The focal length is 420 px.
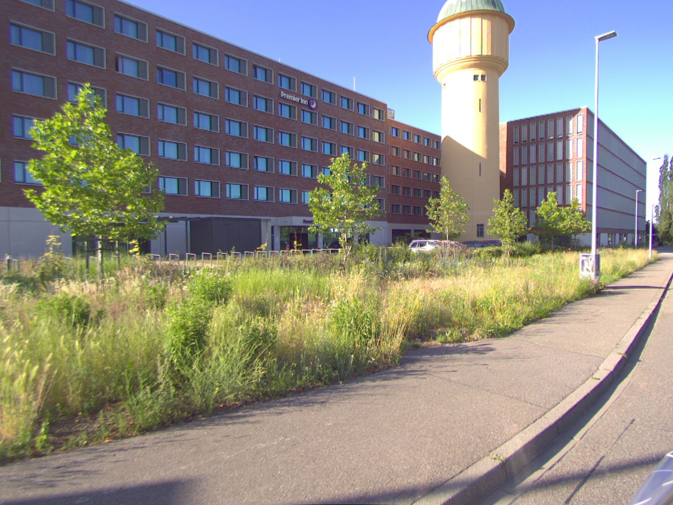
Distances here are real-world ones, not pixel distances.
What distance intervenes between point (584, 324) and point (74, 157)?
11.9m

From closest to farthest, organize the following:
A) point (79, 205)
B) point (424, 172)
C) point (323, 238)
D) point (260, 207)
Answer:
point (79, 205)
point (260, 207)
point (323, 238)
point (424, 172)

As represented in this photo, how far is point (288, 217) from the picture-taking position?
43.6 m

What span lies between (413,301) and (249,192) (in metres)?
37.5

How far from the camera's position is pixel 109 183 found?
1150cm

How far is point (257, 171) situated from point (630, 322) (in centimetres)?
3874

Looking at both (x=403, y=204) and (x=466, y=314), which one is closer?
(x=466, y=314)

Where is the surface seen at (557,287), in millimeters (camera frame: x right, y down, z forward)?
(6731, 1020, 12601)

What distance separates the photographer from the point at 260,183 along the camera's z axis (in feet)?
142

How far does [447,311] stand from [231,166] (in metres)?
35.7

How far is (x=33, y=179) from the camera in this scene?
1120cm

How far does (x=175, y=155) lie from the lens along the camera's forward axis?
36780mm

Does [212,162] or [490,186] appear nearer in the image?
[212,162]

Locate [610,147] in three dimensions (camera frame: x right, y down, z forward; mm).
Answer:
(48396, -17901, 72689)

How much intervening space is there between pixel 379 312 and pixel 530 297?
510 cm

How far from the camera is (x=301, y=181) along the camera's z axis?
155 ft

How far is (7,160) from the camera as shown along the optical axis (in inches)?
1119

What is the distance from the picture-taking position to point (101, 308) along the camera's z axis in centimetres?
643

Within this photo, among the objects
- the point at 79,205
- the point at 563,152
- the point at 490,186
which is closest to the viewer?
the point at 79,205

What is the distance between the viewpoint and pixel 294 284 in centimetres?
817

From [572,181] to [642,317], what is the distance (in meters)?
63.2

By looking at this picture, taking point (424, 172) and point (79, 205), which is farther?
point (424, 172)

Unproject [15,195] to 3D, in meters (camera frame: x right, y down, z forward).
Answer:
(-21.80, -3.77, 28.77)
